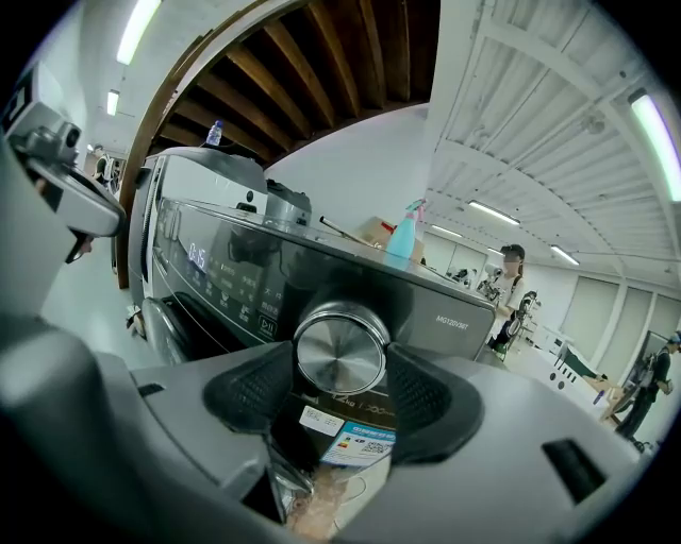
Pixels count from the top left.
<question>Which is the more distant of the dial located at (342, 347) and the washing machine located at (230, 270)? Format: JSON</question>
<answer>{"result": "washing machine"}</answer>
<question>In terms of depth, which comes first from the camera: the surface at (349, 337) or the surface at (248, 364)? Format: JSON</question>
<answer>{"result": "surface at (248, 364)"}</answer>
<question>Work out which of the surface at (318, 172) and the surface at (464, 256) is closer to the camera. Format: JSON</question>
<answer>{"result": "surface at (318, 172)"}</answer>
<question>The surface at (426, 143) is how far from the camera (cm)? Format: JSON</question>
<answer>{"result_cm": 140.9}</answer>
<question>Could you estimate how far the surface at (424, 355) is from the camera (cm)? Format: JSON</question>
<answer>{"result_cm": 6.7}</answer>
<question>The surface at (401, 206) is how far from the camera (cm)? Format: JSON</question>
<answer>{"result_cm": 155.3}</answer>
